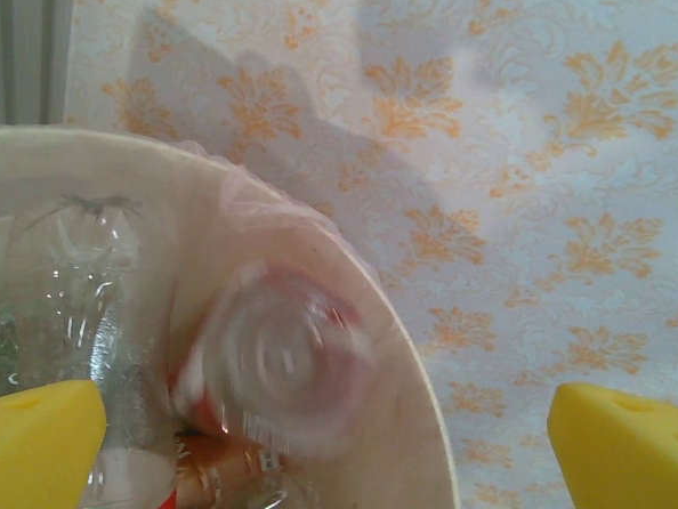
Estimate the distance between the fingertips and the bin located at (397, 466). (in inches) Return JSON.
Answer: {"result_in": 5.1}
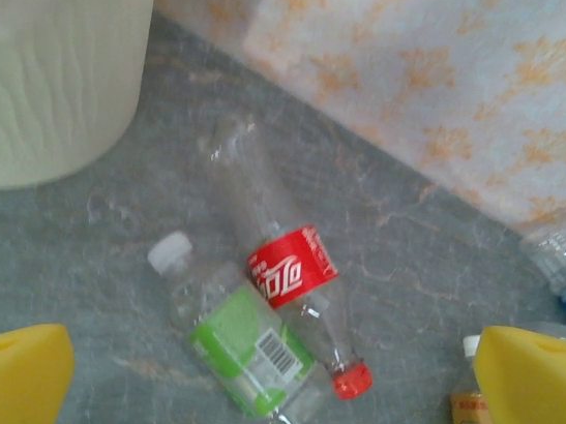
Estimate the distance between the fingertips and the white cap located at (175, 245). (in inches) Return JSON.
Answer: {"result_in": 8.4}
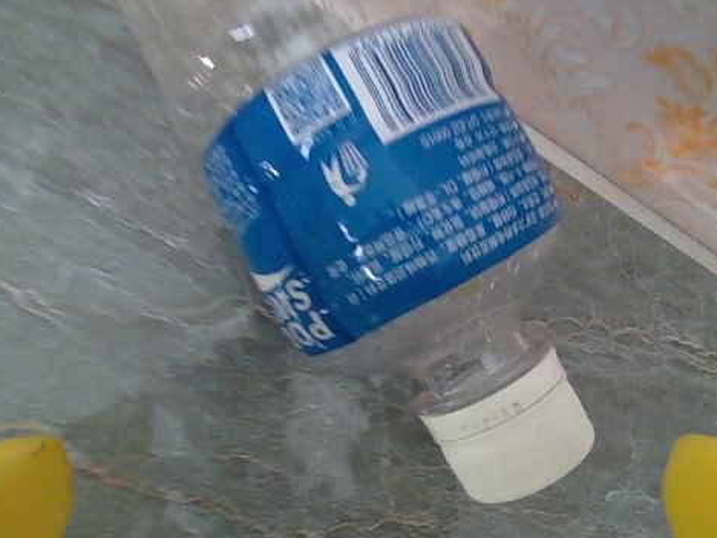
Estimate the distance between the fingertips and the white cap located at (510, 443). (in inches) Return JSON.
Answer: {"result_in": 1.3}
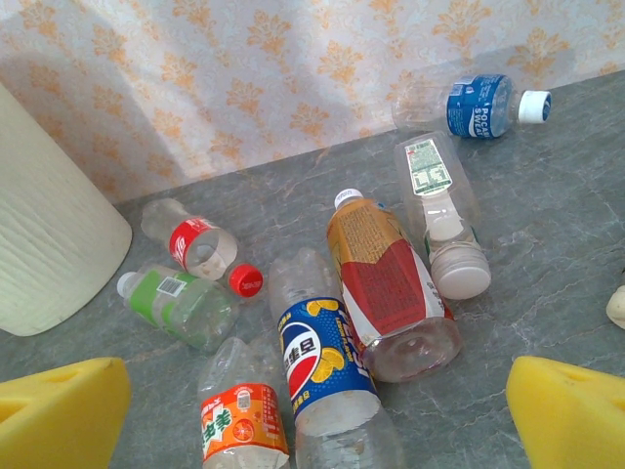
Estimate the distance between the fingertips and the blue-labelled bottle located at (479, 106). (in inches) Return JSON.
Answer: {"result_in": 14.3}
